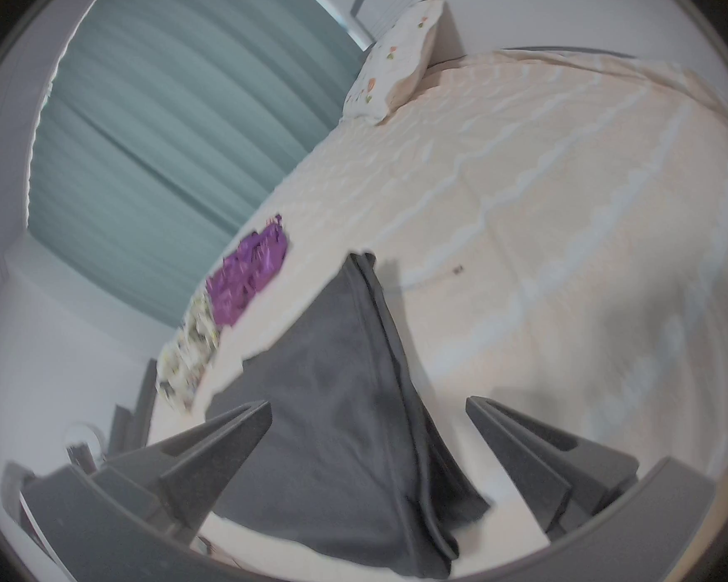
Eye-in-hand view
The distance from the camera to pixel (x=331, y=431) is fourteen centimetres.
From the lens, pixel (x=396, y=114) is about forty-five centimetres away.
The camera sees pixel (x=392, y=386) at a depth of thirteen centimetres.
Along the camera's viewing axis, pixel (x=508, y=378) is ten centimetres out.
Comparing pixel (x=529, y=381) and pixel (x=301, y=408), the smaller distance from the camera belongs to pixel (x=529, y=381).
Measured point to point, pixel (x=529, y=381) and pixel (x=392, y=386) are eight centimetres apart.
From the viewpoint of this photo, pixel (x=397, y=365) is fourteen centimetres away.
